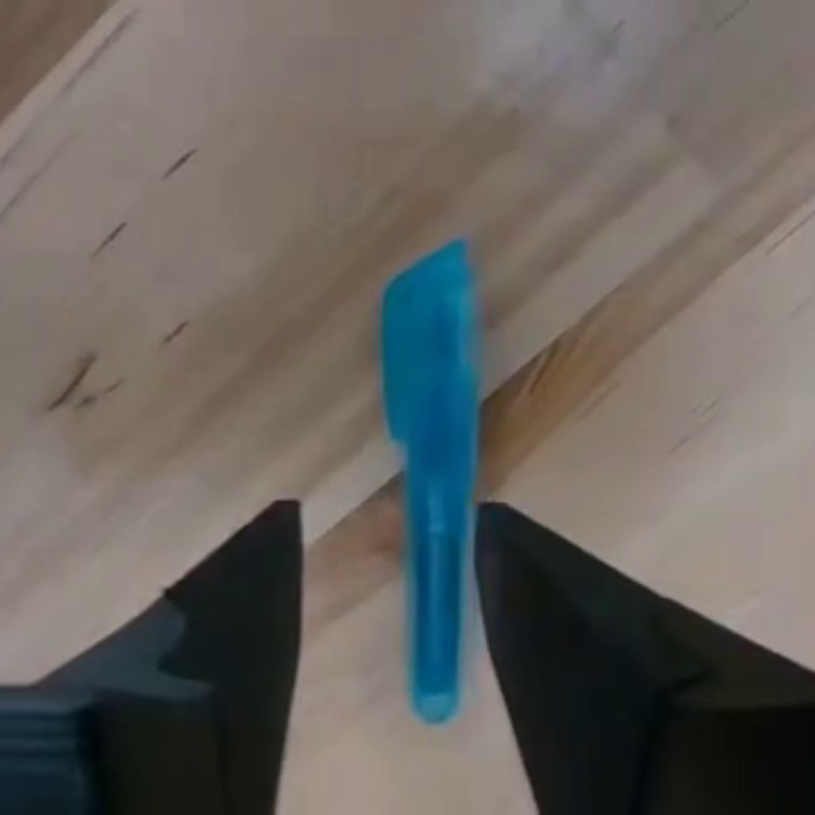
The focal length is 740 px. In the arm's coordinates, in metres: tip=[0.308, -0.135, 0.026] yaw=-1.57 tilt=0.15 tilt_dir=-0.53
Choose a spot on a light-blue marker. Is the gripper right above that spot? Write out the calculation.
Light-blue marker: at (431, 431)
Where the gripper would land: (377, 486)
Error right in the image ≈ 0.009 m
Error up in the image ≈ 0.012 m
Image right, in the arm's axes = (cos(yaw), sin(yaw)) = (cos(-1.57), sin(-1.57)) = (0.001, -1.000)
Image up, in the arm's axes = (-sin(yaw), cos(yaw)) = (1.000, 0.001)
Move = error right · image right + error up · image up = 0.009 · (0.001, -1.000) + 0.012 · (1.000, 0.001) = (0.012, -0.009) m
New position = tip + move = (0.308, -0.135) + (0.012, -0.009) = (0.320, -0.144) m
Length of the move = √(0.012² + (-0.009)²) = 0.015 m
Lined up (within 0.02 m)? 0.015 < 0.02, so yes
